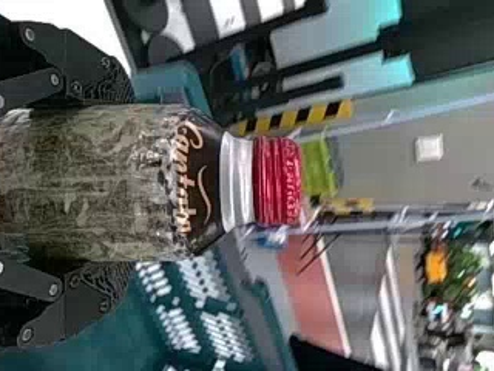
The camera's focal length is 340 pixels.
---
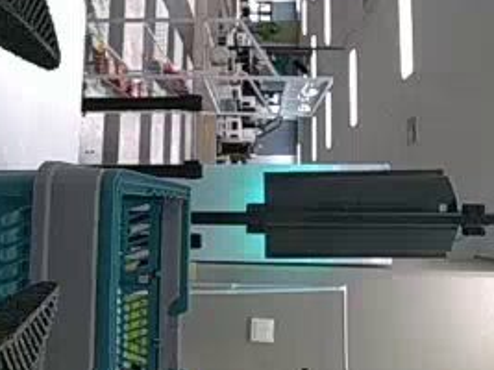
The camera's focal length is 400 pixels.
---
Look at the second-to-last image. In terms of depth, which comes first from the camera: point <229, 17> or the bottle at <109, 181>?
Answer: Of point <229, 17> and the bottle at <109, 181>, the lower depth value goes to the bottle at <109, 181>.
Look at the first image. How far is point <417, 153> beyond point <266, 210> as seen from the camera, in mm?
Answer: Point <417, 153> sits deeper in the scene than point <266, 210>, by 1723mm.
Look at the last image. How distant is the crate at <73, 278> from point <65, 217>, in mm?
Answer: A string stretched from point <65, 217> to the crate at <73, 278> would measure 45mm.
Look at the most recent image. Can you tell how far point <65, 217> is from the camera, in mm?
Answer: The range from the camera to point <65, 217> is 287mm.
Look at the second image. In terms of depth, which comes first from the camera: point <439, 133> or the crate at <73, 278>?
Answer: When point <439, 133> and the crate at <73, 278> are compared by distance to the camera, the closer is the crate at <73, 278>.
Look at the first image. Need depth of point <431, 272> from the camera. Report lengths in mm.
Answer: Along the camera's viewing axis, point <431, 272> is 3135mm out.
